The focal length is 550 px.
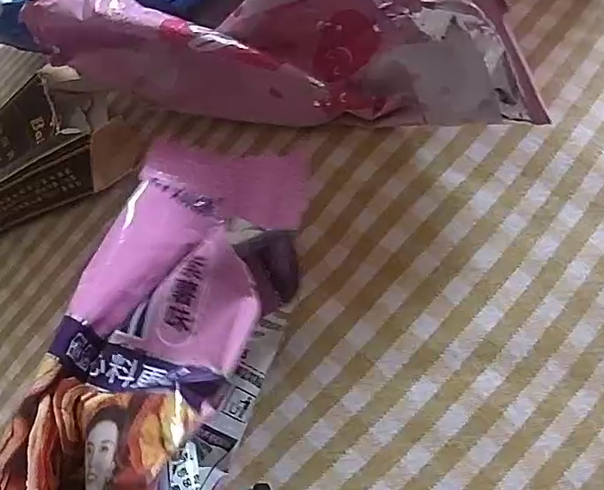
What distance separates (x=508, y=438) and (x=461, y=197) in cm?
6.0

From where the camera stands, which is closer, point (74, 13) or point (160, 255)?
point (160, 255)

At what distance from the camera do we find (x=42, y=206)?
183mm

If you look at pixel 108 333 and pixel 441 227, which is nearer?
pixel 108 333

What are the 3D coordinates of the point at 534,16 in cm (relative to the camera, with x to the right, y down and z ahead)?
(7.8, -7.6, 15.6)

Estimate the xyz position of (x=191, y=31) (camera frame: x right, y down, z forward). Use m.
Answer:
(-0.026, -0.059, 0.139)

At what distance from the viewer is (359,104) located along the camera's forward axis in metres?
0.147

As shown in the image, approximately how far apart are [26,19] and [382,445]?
0.154 metres

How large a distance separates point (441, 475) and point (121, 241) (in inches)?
3.45

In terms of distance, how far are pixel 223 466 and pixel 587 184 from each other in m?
0.117

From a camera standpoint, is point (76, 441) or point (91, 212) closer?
point (76, 441)

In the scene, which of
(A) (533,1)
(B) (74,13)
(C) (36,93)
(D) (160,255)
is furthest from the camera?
(C) (36,93)

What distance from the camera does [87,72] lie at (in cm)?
15.7

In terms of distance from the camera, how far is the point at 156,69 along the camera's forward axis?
0.149 metres

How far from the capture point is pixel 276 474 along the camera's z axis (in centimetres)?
12.1

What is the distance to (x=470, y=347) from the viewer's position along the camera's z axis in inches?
4.75

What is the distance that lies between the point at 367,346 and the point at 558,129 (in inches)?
3.17

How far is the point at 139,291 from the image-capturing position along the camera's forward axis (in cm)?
11.2

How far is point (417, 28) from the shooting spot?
12.5 cm

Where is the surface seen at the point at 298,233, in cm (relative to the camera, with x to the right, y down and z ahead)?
(-0.1, -0.3, 14.6)

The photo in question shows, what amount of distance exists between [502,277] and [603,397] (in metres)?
0.037

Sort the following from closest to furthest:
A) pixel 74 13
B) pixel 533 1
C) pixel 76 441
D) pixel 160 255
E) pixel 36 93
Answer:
pixel 76 441
pixel 160 255
pixel 74 13
pixel 533 1
pixel 36 93

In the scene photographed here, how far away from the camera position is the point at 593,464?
0.329 ft
